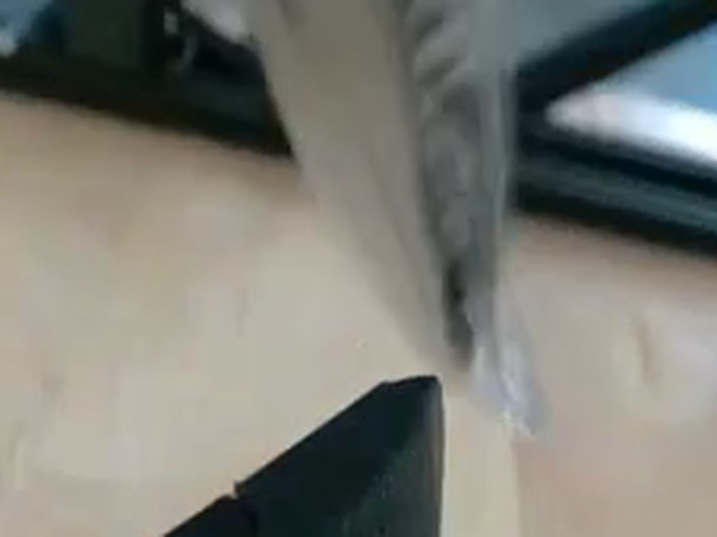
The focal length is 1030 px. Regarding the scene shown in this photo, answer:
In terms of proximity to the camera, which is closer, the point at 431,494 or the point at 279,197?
the point at 431,494

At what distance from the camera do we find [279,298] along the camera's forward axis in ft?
1.23

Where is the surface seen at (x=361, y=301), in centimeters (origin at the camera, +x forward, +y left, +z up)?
(38.4, -0.3, -1.2)

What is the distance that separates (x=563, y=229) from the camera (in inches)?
18.24

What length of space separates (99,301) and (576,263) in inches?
7.90

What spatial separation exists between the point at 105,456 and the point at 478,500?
0.11 m

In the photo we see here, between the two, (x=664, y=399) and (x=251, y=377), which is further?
(x=664, y=399)

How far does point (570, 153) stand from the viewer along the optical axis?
1.601 ft

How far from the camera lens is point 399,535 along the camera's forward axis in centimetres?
8.6

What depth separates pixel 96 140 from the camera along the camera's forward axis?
1.407 ft

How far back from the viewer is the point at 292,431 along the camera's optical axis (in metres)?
0.33

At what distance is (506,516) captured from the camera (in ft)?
1.03

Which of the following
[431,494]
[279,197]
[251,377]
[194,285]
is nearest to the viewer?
[431,494]

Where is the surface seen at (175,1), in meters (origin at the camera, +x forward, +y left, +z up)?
(0.436, 0.074, 0.111)

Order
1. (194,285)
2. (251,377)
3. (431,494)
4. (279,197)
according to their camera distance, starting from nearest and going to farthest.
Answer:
(431,494) < (251,377) < (194,285) < (279,197)

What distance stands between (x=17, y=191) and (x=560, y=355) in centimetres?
20.7

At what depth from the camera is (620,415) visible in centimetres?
36.5

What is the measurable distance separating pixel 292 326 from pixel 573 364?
0.11 metres

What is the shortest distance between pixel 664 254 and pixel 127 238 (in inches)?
9.43

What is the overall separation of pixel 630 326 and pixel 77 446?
219 mm

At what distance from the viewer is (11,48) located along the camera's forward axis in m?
0.43

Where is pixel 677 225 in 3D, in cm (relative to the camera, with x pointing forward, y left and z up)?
(46.6, -15.1, 2.0)
